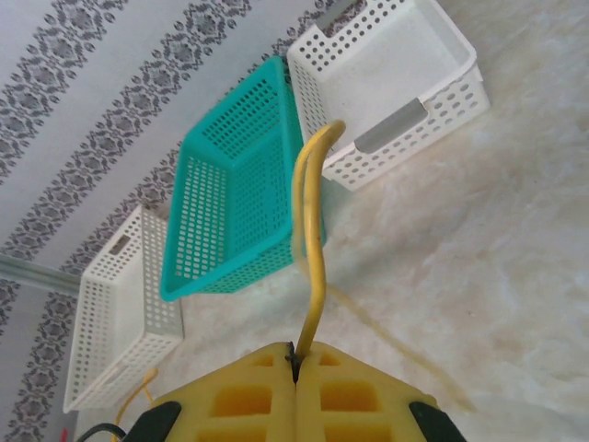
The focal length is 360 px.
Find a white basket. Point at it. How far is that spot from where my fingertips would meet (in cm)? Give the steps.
Where the fingertips would meet: at (297, 361), depth ≈ 9.3 cm
White basket: at (125, 331), depth ≈ 76.6 cm
Ahead = object depth - fingertip depth = 76.6 - 9.3 = 67.3 cm
Right of the fingertips ≈ -36.1 cm
Down from the fingertips ≈ 19.1 cm
Distance = √(ahead² + right² + down²) = √(67.3² + (-36.1)² + 19.1²) = 78.7 cm
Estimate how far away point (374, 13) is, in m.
0.560
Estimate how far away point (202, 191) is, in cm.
65.4
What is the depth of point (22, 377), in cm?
78.3
